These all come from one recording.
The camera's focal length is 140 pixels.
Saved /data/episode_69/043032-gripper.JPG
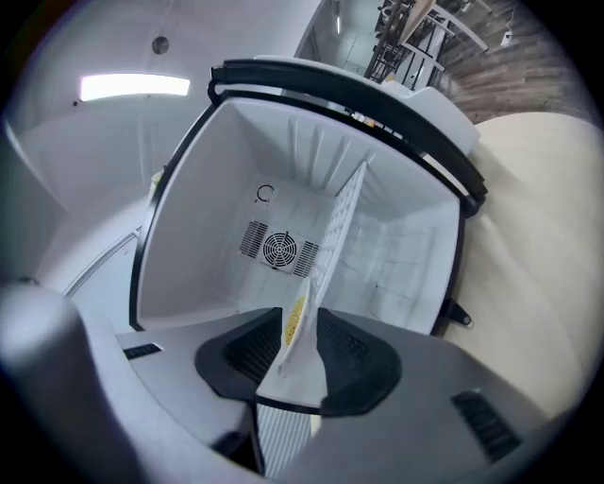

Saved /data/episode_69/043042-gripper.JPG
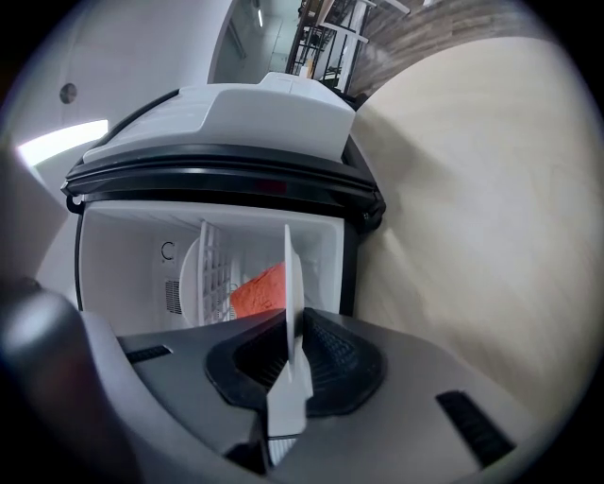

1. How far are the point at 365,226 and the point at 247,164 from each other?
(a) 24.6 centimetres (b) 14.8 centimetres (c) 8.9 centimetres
b
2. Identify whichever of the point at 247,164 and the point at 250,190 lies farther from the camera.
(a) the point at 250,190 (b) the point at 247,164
a
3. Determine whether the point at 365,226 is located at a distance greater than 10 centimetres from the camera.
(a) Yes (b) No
a
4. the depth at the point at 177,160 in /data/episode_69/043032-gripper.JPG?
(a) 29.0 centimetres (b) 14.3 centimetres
b
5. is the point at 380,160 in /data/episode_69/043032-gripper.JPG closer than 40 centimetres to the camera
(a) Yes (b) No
a
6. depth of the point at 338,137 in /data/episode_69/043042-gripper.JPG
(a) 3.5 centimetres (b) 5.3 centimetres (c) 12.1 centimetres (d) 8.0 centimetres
c
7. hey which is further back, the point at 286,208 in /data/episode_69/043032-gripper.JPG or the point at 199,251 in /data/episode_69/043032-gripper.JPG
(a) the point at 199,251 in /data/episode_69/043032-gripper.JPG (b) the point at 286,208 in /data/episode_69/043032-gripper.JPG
b
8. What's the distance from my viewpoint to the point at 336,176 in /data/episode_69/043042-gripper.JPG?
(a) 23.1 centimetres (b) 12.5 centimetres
b
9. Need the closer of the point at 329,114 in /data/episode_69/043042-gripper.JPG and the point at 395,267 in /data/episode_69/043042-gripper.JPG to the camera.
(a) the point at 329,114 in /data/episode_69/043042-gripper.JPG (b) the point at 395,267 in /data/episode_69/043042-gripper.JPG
a
